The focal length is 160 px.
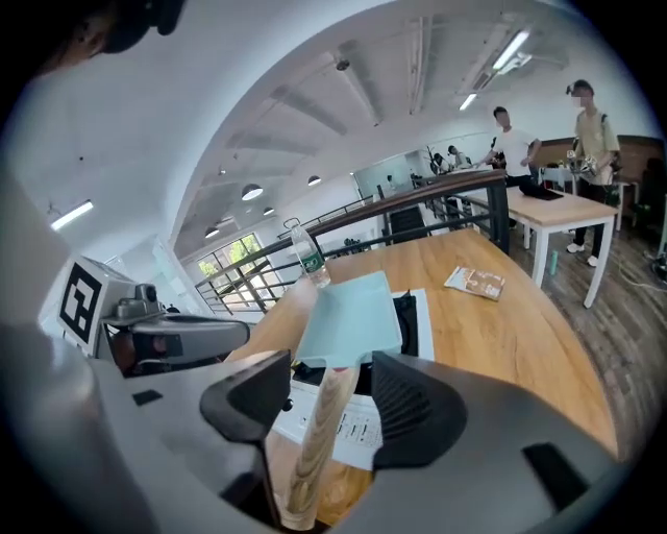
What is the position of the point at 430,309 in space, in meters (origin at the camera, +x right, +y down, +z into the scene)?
(0.245, 0.097, 0.360)

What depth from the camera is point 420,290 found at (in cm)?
32.4

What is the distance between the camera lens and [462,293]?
0.348 meters

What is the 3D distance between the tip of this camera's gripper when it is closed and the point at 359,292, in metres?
0.239

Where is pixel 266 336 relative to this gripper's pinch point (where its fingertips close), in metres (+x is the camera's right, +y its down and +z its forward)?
(-0.250, 0.193, 0.438)

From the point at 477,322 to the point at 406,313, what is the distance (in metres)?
0.170

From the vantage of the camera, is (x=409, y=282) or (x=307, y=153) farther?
(x=307, y=153)

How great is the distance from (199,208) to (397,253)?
5024 millimetres

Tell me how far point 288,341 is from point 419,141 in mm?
6504

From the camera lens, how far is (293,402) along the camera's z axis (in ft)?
0.681

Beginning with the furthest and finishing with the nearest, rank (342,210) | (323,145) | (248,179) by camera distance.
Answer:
(342,210)
(323,145)
(248,179)

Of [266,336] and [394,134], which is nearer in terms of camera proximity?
[266,336]

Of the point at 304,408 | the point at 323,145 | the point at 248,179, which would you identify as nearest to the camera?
the point at 304,408

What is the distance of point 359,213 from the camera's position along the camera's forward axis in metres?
0.924

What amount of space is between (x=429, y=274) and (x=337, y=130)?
5.688m

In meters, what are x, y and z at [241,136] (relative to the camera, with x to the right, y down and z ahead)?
(-1.920, -2.785, 2.384)

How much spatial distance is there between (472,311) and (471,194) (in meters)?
1.497

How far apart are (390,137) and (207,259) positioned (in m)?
7.107

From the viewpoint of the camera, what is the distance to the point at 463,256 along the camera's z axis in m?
0.475

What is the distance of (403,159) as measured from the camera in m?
4.711

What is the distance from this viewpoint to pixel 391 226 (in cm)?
502.8

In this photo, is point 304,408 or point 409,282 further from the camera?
point 409,282

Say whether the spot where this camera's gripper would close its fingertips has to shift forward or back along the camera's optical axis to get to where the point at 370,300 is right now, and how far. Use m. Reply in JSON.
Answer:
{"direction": "forward", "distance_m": 0.207}

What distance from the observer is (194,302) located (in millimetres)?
2676

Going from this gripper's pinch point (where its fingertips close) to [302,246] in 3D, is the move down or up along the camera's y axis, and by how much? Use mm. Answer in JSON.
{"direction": "up", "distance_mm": 155}

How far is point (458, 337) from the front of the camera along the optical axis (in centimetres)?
26.1

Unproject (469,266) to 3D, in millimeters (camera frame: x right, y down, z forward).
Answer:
(432, -15, 416)
